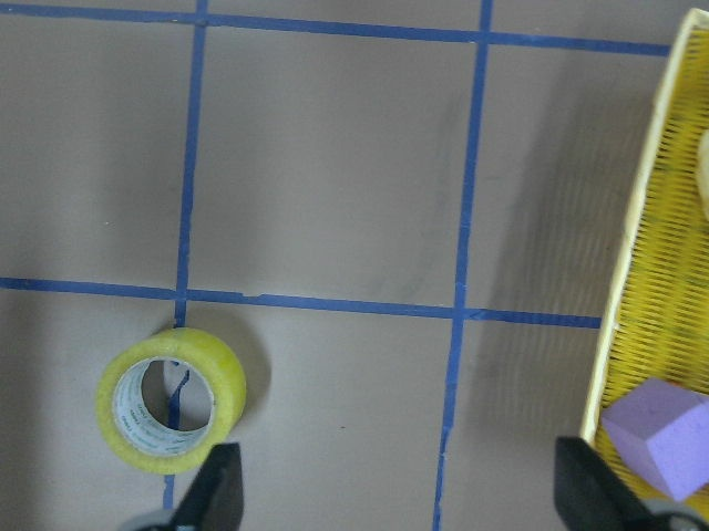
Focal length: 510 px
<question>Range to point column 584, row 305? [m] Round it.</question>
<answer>0.45 meters.</answer>
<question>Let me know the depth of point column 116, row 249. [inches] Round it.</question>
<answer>18 inches.</answer>
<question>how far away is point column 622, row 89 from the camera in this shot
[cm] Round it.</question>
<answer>44 centimeters.</answer>
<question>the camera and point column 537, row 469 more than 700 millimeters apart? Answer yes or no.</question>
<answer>No.</answer>
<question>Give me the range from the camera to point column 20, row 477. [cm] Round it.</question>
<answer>47 centimeters.</answer>
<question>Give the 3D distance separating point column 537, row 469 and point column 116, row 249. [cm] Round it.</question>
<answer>42 centimeters.</answer>
